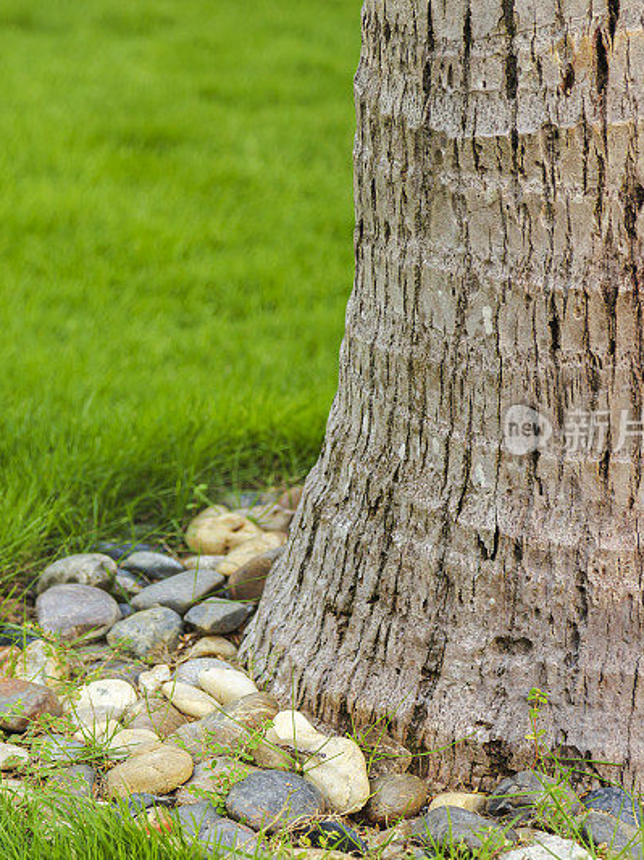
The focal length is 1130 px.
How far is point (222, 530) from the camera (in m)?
3.049
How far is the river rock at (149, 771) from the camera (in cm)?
205.1
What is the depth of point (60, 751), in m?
2.129
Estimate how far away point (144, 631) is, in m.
2.572
